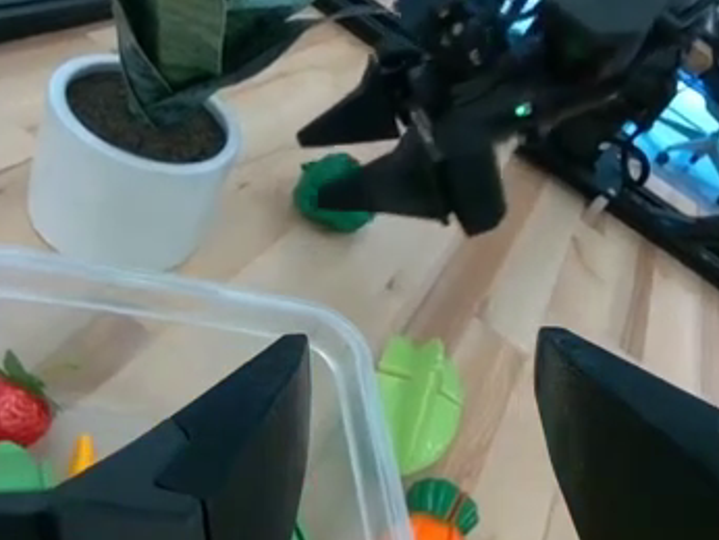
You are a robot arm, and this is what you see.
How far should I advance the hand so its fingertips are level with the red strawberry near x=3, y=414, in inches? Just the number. 4.2
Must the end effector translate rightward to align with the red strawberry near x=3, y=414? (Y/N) N
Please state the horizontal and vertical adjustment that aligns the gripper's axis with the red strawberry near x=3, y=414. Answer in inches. left by 5.4; down by 3.3
